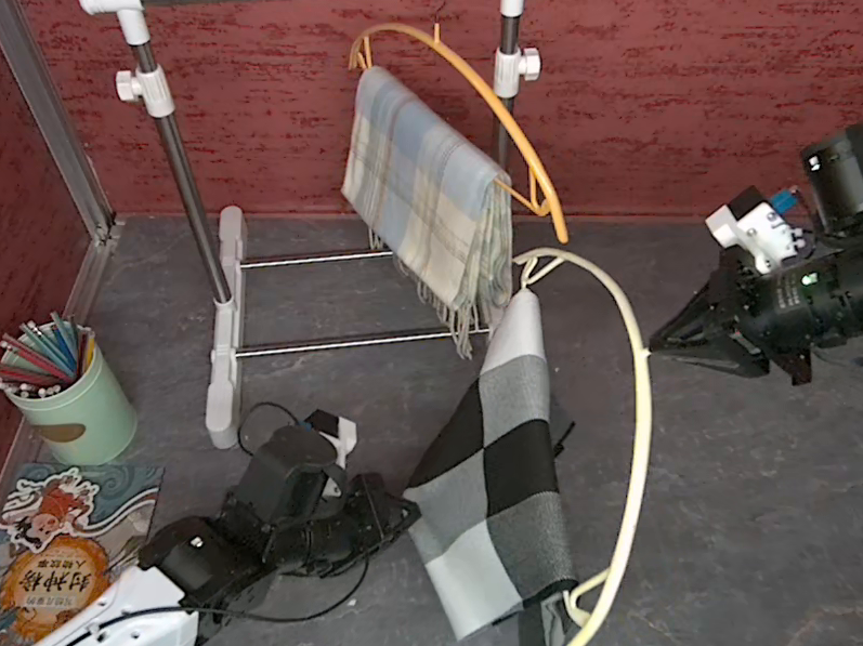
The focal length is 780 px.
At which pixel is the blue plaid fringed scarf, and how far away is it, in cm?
(419, 189), 92.0 cm
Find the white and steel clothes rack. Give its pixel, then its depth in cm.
(218, 246), 115.3 cm
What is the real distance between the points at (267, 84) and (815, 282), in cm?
80.1
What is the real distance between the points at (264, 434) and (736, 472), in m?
0.592
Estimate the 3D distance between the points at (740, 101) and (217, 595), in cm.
93.2
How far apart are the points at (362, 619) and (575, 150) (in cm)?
71.6
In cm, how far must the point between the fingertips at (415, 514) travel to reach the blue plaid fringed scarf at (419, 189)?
36.8
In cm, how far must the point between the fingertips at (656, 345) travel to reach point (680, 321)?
3.1
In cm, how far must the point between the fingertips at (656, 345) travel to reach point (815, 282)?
14.4
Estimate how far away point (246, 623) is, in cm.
84.8
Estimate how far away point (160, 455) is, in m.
0.975
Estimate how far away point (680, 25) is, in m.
1.007
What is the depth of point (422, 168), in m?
0.896
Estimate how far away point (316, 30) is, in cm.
101.5
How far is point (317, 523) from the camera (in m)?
0.675
